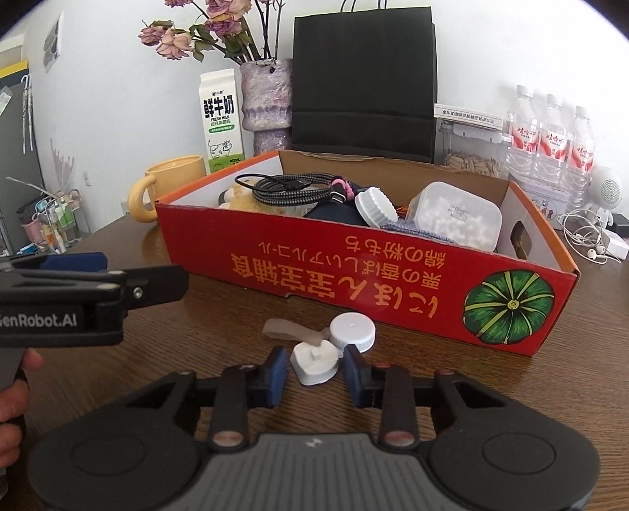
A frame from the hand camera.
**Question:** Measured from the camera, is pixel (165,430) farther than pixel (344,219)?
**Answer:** no

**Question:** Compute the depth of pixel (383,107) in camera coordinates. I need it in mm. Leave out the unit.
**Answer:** 397

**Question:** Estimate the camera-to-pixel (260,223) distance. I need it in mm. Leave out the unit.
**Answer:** 187

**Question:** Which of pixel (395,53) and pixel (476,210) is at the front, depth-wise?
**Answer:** pixel (476,210)

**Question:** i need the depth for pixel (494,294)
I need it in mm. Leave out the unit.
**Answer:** 147

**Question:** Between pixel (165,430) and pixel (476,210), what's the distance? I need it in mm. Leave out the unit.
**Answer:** 209

